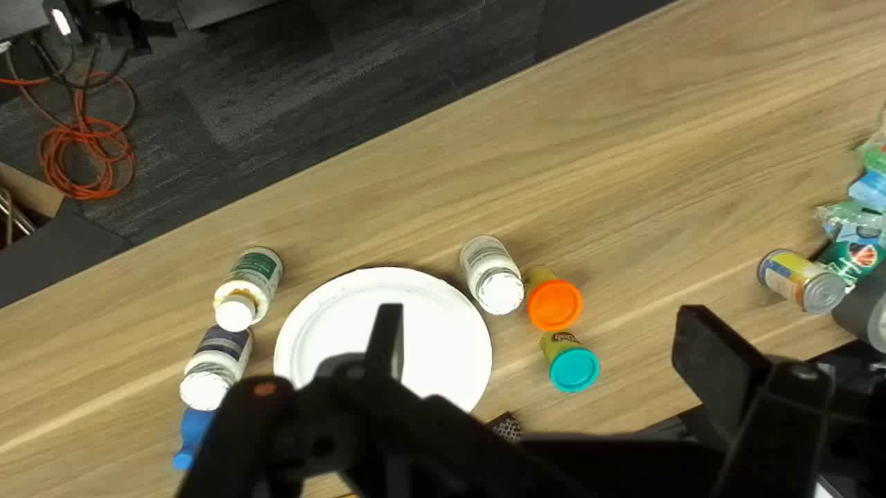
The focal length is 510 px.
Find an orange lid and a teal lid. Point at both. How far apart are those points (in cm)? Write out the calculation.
Orange lid: at (555, 298), depth ≈ 47.3 cm
Teal lid: at (573, 365), depth ≈ 51.1 cm
Offset in the image plane ≈ 7.6 cm
Depth offset = 51.1 − 47.3 = 3.8 cm
Total distance = √(offset in the image plane² + depth offset²) = √(7.6² + 3.8²) = 8.5 cm
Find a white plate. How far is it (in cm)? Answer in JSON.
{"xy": [327, 327], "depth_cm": 49.3}
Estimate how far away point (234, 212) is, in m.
0.46
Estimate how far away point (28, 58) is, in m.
1.31
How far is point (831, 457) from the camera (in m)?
0.11
